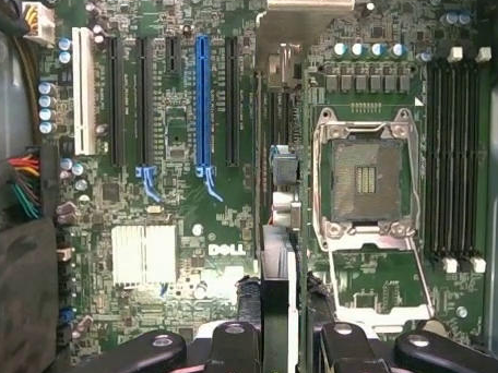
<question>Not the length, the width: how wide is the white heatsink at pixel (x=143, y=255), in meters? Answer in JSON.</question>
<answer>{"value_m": 0.045}</answer>
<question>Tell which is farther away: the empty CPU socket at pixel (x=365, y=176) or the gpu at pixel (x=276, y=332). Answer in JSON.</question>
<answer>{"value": "empty CPU socket"}</answer>
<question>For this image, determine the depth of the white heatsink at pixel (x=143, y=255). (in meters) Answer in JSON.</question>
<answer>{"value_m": 0.303}</answer>
